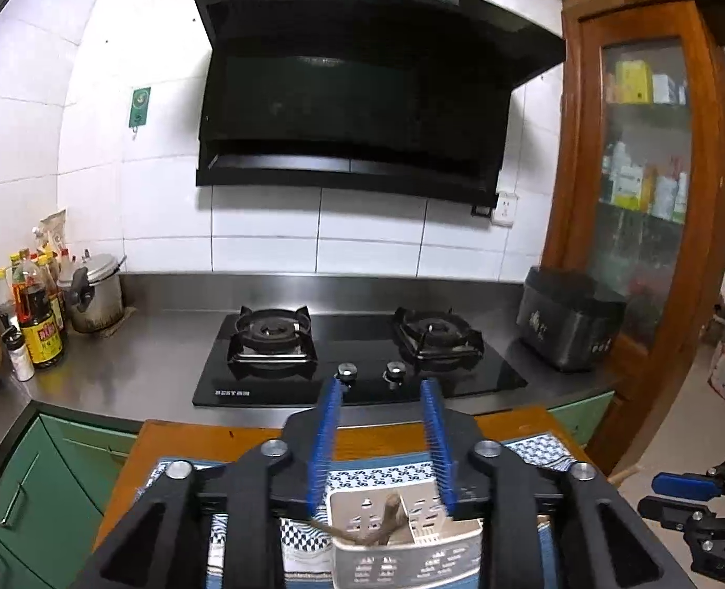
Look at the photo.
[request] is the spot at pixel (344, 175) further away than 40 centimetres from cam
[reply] yes
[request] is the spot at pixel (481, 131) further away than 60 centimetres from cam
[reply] yes
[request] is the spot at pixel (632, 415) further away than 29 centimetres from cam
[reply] yes
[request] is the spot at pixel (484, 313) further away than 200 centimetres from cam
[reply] no
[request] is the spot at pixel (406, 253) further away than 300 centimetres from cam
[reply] no
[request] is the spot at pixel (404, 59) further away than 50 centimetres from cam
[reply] yes
